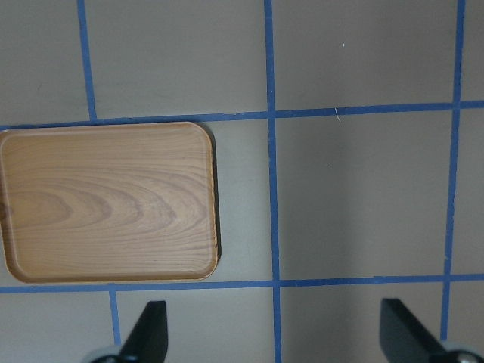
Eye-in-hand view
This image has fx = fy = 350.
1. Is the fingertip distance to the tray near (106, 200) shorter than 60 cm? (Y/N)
Y
